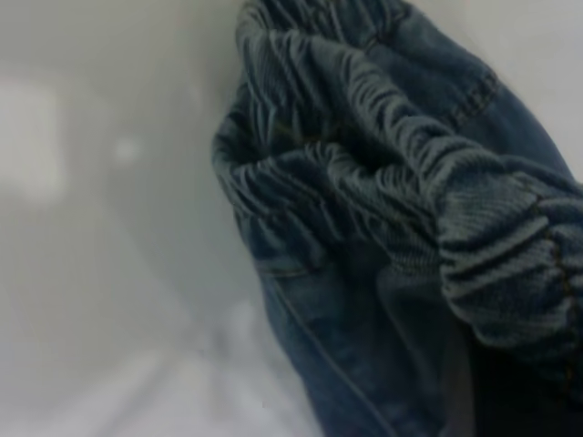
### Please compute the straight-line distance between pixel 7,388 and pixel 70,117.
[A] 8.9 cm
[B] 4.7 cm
[A]

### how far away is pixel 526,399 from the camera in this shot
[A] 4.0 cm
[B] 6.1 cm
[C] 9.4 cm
[C]

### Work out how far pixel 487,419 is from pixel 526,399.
1.3 cm

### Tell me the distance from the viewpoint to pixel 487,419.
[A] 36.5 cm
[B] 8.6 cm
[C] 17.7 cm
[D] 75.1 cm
[B]

